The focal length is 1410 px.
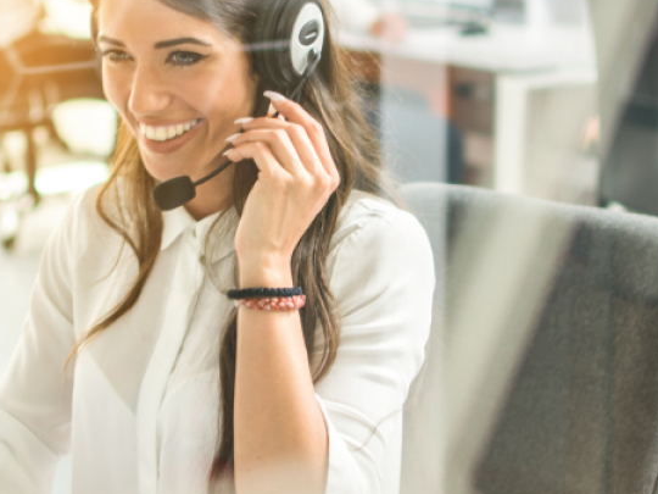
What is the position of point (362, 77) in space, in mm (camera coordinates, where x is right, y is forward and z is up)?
(25, 1043, 125)

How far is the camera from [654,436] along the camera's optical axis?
880mm

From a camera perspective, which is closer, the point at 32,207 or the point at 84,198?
the point at 84,198

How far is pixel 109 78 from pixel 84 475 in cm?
26

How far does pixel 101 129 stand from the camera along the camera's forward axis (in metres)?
2.06

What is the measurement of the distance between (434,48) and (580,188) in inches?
17.9

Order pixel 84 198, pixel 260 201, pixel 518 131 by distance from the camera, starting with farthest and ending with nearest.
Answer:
pixel 518 131 → pixel 84 198 → pixel 260 201

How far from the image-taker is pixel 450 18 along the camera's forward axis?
325cm

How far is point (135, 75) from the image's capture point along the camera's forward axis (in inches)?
34.0

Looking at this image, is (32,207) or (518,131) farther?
(518,131)

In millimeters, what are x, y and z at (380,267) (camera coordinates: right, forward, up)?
(31, 862, -13)

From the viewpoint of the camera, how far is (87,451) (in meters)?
0.91

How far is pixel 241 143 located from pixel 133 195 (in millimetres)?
134

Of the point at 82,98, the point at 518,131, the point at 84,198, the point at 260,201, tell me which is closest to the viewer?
the point at 260,201

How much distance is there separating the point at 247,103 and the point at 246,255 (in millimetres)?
133

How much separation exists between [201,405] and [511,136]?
212 centimetres

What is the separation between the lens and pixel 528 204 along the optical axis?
973mm

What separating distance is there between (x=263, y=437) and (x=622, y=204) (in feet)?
5.11

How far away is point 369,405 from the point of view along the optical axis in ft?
2.73

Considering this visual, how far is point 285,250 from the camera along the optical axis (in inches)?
31.3

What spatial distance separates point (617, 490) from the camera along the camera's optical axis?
0.90 m

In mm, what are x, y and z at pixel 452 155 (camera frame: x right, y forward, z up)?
(246, 2819, 182)

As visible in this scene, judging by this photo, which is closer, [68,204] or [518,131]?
[68,204]
